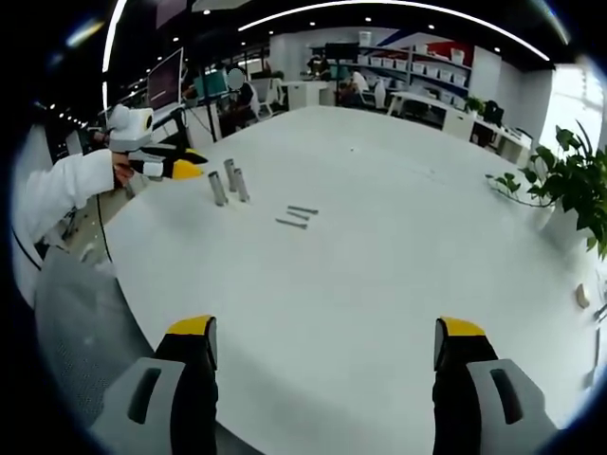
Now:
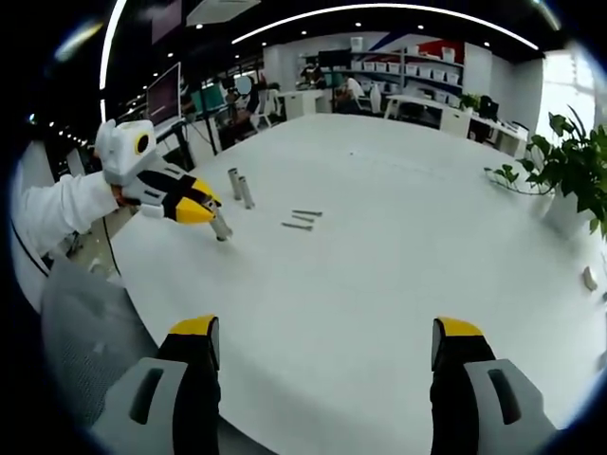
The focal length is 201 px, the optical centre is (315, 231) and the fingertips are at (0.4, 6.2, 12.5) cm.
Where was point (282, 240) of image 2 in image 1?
[277, 236]
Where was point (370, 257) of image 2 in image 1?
[365, 260]
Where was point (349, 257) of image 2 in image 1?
[344, 258]
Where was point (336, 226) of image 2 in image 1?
[332, 223]
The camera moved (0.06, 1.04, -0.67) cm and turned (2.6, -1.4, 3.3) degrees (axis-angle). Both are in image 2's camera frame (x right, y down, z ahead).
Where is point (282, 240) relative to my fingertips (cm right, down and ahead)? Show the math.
In image 1: (277, 236)
Lens distortion: small
Corrected for the turn = (277, 236) rotated by (-2.6, 1.4, -3.3) degrees = (283, 247)
Disparity in y = 247 - 240 = 7 px, too small to triangulate
Depth by eye ≈ 29.3 cm
Right of the camera = (x - centre x) · depth / focal length = (282 - 315) · 29.3 / 201 = -4.8 cm
Down from the camera = (y - centre y) · depth / focal length = (240 - 231) · 29.3 / 201 = 1.3 cm
Offset = (right, down, depth) - fingertips = (-4.8, 1.3, 29.3) - (0.4, 6.2, 12.5) = (-5.2, -4.9, 16.8) cm
Would closing now pinch that exact spot? no
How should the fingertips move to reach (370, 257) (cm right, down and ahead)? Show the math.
In image 1: (365, 260)
Lens distortion: small
Corrected for the turn = (365, 260) rotated by (-2.6, 1.4, -3.3) degrees = (373, 266)
Disparity in y = 266 - 257 = 9 px, too small to triangulate
Depth by eye ≈ 25.7 cm
Right of the camera ≈ 7.2 cm
Down from the camera ≈ 3.4 cm
Offset = (right, down, depth) - fingertips = (7.2, 3.4, 25.7) - (0.4, 6.2, 12.5) = (6.8, -2.8, 13.2) cm
Would closing now pinch that exact spot? no
